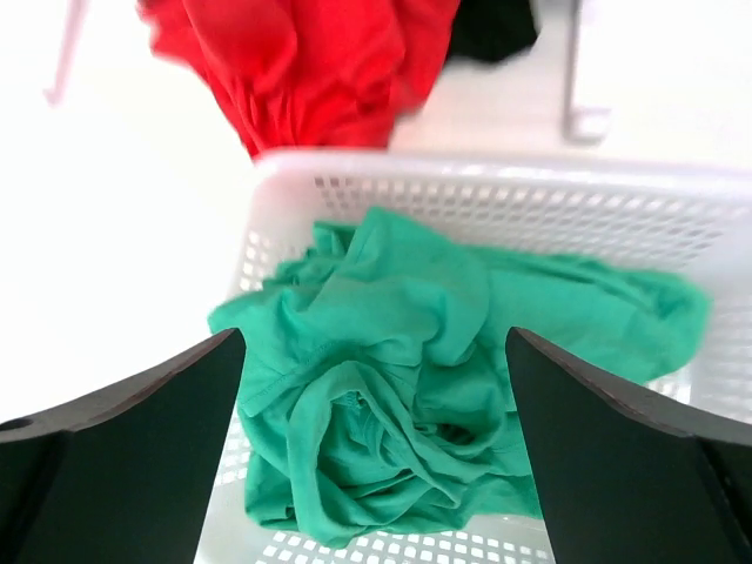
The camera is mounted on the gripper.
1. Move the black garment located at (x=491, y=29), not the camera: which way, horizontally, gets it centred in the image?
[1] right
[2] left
[2]
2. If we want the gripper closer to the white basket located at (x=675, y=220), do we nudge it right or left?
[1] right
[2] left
[1]
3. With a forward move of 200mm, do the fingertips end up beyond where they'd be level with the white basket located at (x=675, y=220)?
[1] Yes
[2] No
[1]
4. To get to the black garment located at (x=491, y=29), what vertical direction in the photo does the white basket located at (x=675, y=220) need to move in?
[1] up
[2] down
[1]
